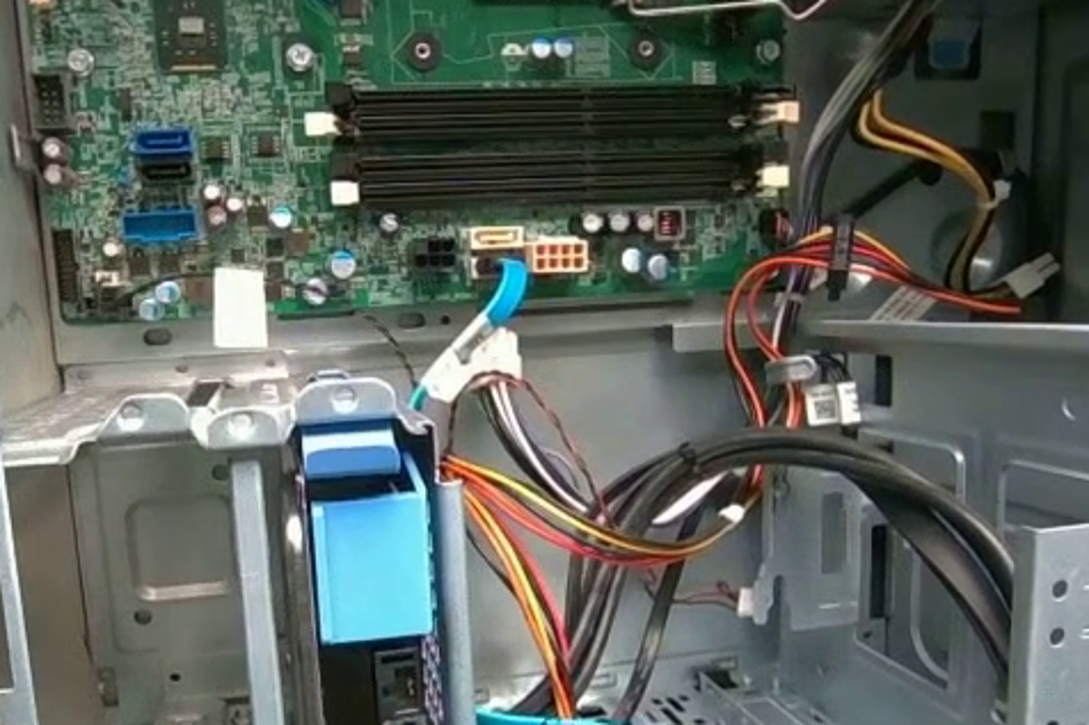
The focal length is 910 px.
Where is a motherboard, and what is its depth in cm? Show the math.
Location: (362, 90)
Edge pixels: (32, 101), (777, 89)
Apparent span = sqrt((777 - 32)**2 + (101 - 89)**2) = 745 px
True span ~ 23.8 cm
Distance from the camera = focal length * true span / apparent span = 910 * 23.8 / 745 = 29.1 cm
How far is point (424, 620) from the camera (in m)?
0.168
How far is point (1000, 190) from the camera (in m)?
0.277
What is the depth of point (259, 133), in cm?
28.5
